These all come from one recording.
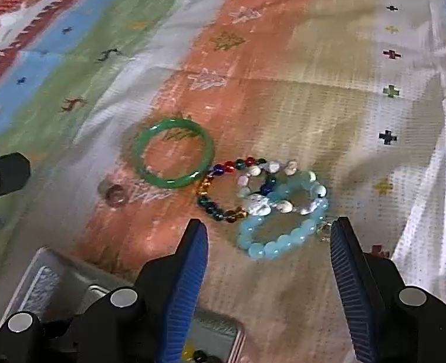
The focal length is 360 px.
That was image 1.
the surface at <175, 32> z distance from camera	0.431 m
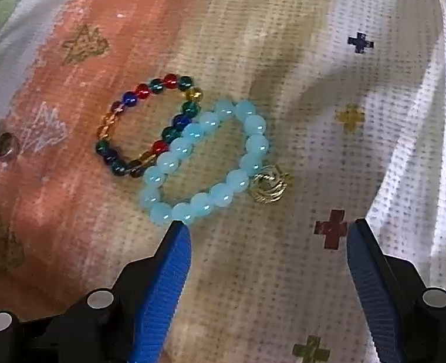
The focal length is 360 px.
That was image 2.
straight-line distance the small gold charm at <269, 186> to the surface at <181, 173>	0.047 m
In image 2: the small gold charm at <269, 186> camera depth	0.179 m
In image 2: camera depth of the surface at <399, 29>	0.189 m
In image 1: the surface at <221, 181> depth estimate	0.300 m
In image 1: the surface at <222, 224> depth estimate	0.276 m
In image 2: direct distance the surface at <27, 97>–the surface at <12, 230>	0.095 m
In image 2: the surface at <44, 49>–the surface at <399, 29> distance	0.256 m
